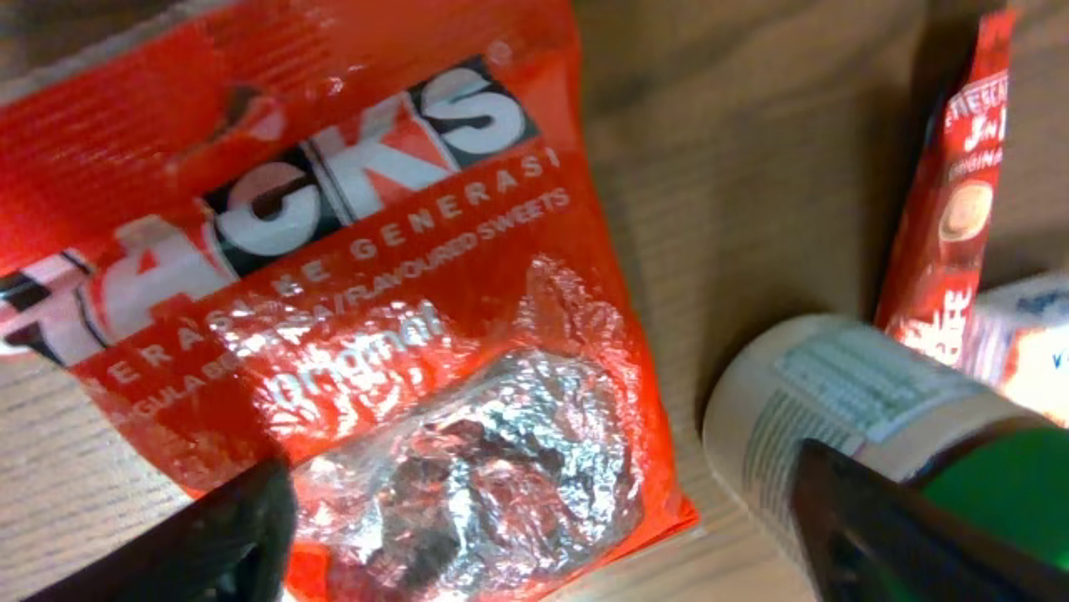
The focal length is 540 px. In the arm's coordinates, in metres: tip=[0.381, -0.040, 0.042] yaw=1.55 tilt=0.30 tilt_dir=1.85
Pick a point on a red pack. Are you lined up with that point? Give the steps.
Red pack: pixel (937, 256)
Spot straight below the gripper: (474, 371)
Offset right in the image ≈ 0.132 m
Offset up in the image ≈ 0.026 m
Image right, in the arm's axes = (cos(yaw), sin(yaw)) = (cos(1.55), sin(1.55)) = (0.021, 1.000)
Image up, in the arm's axes = (-sin(yaw), cos(yaw)) = (-1.000, 0.021)
Move = offset right × image right + offset up × image up = 0.132 × (0.021, 1.000) + 0.026 × (-1.000, 0.021) = (-0.023, 0.133) m
Target = tip + move = (0.381, -0.040) + (-0.023, 0.133) = (0.358, 0.093) m
Distance to move = √((-0.023)² + 0.133²) = 0.135 m
Lined up (within 0.02 m)? 0.135 ≥ 0.02, so no
